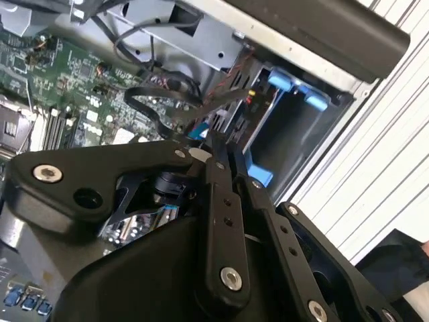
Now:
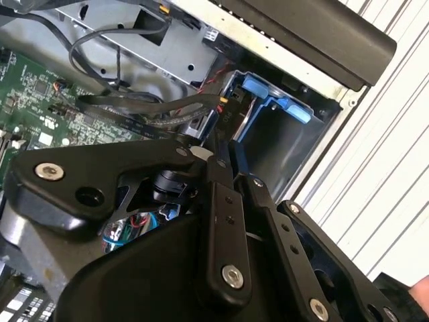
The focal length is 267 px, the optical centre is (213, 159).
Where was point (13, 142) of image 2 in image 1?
[67, 120]
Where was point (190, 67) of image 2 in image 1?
[220, 55]
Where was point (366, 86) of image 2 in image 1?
[378, 79]
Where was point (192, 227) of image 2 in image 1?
on the gripper
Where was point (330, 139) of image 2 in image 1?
[344, 125]
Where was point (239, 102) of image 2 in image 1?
[265, 94]
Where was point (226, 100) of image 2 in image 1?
[254, 93]
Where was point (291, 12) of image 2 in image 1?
[312, 17]
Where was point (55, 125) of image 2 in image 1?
[100, 104]
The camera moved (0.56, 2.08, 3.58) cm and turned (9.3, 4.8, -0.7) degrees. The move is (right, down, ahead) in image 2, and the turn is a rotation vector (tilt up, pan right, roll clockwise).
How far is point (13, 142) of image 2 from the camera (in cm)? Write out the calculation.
In image 1: (67, 120)
Lens distortion: small
With the camera's turn undone = (67, 120) rotated by (-9.3, -4.8, 0.7) degrees = (39, 161)
Disparity in x = 39 - 13 = 26 px
Pixels from centre = 39 - 213 = -174 px
Depth = (focal length * move right - pixels from centre * move ahead) / disparity = (267 * 0.56 - (-174) * 3.58) / 26 = (149.52 - (-622.92)) / 26 = 772.44 / 26 = 29.7 cm
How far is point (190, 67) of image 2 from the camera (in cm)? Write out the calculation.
In image 1: (220, 55)
Lens distortion: small
With the camera's turn undone = (220, 55) rotated by (-9.3, -4.8, 0.7) degrees = (199, 102)
Disparity in y = 102 - 67 = 35 px
Pixels from centre = 102 - 159 = -57 px
Depth = (focal length * move down - pixels from centre * move ahead) / disparity = (267 * 2.08 - (-57) * 3.58) / 35 = (555.36 - (-204.06)) / 35 = 759.42 / 35 = 21.7 cm
